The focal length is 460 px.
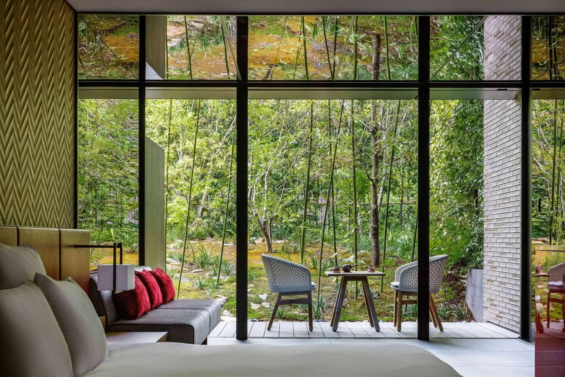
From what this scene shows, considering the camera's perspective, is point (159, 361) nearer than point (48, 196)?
Yes

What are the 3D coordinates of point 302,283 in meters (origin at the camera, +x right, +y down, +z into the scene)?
(0.22, 1.06, 5.20)

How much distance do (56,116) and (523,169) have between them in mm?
4611

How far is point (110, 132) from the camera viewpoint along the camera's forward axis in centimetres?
529

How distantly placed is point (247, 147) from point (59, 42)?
2.16m

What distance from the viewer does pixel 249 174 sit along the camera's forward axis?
581 centimetres

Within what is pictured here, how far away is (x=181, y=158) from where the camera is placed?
590cm

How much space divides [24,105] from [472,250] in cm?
484

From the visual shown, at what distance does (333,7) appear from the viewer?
3455 millimetres

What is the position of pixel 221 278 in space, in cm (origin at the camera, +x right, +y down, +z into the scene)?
(-79, 116, 593)

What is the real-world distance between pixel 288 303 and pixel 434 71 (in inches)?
120

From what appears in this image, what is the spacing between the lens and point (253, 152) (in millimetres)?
5832

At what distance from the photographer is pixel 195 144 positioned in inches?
233

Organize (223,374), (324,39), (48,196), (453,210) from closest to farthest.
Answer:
(223,374) → (48,196) → (324,39) → (453,210)

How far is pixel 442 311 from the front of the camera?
5.54 meters

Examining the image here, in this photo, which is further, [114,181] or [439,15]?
[114,181]

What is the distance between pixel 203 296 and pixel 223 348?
3.55 meters

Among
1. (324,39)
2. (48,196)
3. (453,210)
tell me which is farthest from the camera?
(453,210)

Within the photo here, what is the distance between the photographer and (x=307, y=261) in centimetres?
575

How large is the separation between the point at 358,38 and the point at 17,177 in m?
3.35

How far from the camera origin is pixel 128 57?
4.80 meters

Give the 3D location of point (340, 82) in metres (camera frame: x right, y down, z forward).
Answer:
(0.64, -1.17, 5.12)

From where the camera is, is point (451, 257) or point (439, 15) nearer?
point (439, 15)
